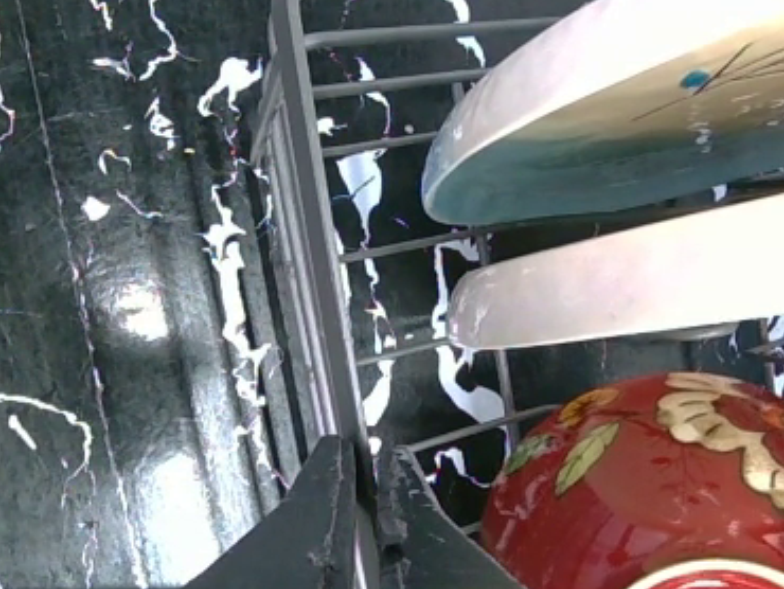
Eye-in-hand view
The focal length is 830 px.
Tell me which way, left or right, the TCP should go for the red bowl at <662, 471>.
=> right
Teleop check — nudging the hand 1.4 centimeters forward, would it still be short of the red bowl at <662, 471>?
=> yep
